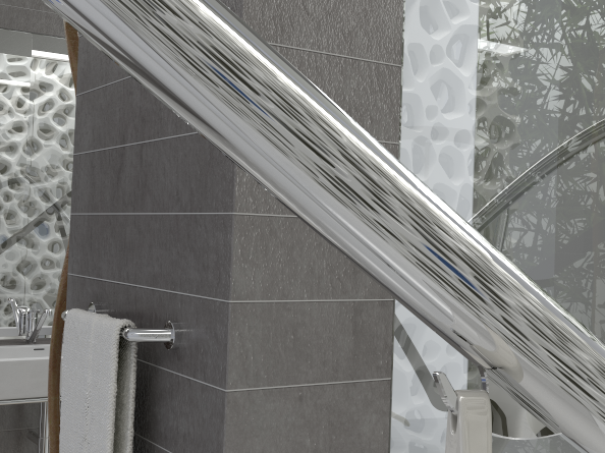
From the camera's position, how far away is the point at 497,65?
165cm

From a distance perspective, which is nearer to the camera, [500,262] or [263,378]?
[500,262]

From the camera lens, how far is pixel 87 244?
6.39 feet

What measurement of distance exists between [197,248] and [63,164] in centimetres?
236

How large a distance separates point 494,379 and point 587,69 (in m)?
1.41

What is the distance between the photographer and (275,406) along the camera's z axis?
141 cm

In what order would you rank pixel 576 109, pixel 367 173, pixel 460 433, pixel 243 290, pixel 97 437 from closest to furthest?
pixel 367 173 < pixel 460 433 < pixel 243 290 < pixel 97 437 < pixel 576 109

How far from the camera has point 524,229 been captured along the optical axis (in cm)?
169

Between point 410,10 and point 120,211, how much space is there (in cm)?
68

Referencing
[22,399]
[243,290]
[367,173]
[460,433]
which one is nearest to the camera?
[367,173]

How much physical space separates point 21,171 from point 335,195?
333cm

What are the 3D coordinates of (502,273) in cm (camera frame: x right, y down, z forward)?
(11, 3, 49)

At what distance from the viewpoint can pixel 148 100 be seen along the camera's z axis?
169 centimetres

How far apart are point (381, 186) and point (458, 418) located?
14 centimetres

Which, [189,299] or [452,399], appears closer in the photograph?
[452,399]

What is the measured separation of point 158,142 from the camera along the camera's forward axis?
164 cm

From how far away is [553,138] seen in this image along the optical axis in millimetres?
1733

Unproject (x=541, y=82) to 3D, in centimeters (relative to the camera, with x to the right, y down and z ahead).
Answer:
(46, -28, 171)

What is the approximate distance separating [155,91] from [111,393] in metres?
1.16

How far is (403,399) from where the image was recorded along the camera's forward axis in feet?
5.08

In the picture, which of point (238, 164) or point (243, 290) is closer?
point (238, 164)

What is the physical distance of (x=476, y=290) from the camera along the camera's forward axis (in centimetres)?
48

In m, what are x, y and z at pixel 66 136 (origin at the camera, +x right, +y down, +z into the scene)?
(-0.94, -0.36, 3.69)
